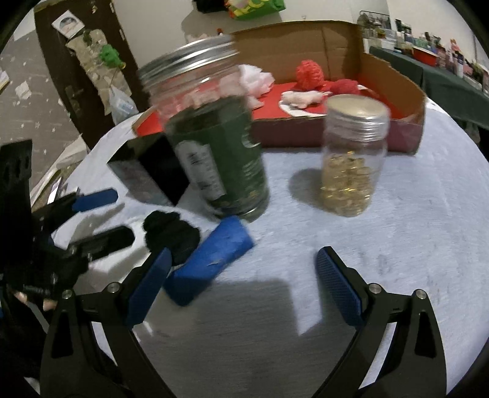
To fit around the block, the fingers should spread 22 millimeters.
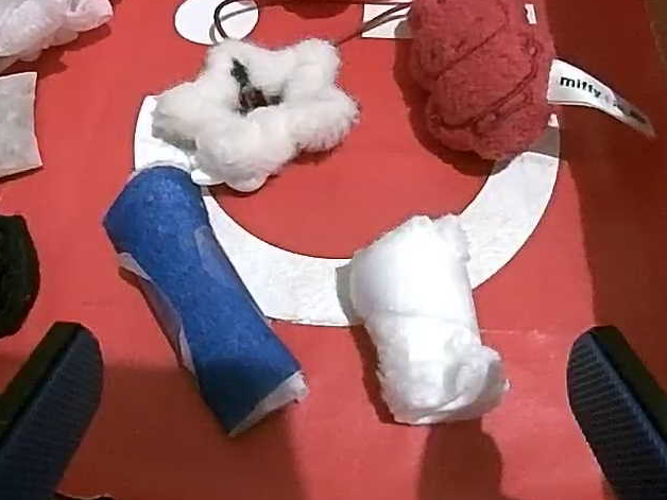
To fit around the white wad, the fingers should spread 26 millimeters.
